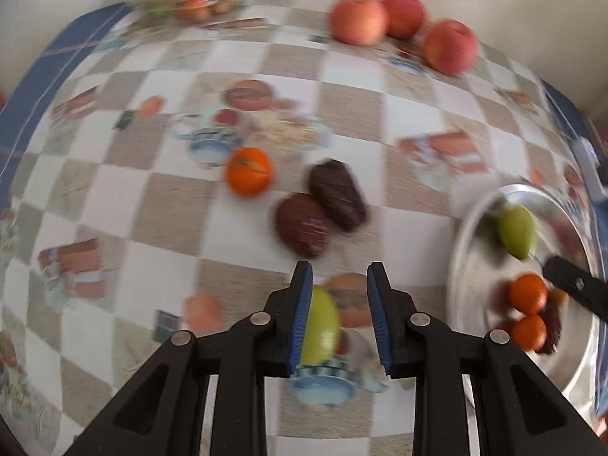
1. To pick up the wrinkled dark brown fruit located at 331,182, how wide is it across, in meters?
~0.029 m.
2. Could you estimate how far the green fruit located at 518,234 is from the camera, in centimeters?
~19.5 cm.
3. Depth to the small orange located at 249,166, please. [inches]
~6.8 in.
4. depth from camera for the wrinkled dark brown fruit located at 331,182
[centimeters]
~17.8 cm.
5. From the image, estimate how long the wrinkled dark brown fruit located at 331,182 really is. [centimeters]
~5.1 cm.
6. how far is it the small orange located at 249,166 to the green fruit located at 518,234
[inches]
~9.0 in.
